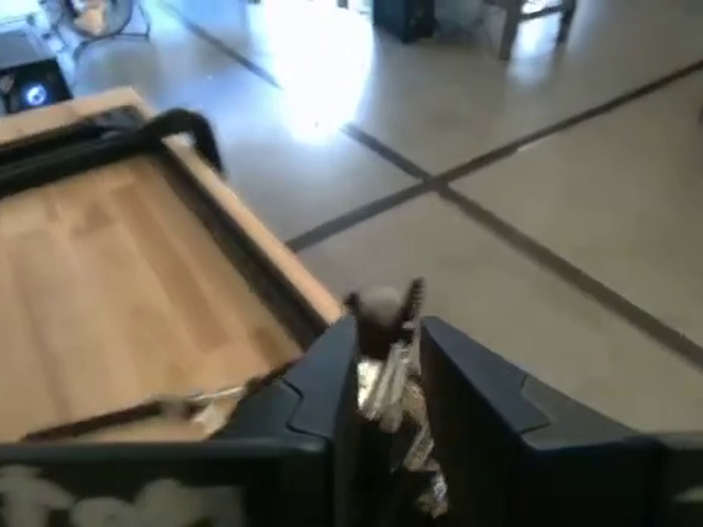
Of the spot at (305, 333) and the spot at (75, 51), the one farther from the camera is the spot at (75, 51).
By my estimate, the spot at (177, 57) is 10 feet from the camera.
Seen from the camera, the spot at (423, 246) lies at a depth of 5 feet.
The spot at (60, 360) lies at roughly 1 foot from the camera.
Measured from the camera, the spot at (261, 330) is 1 foot away.
The distance between the lens and the spot at (422, 174) is 6 feet.
The actual distance between the spot at (305, 333) and the spot at (423, 246) is close to 4 feet.
The spot at (422, 174) and the spot at (60, 360) are 6 feet apart.
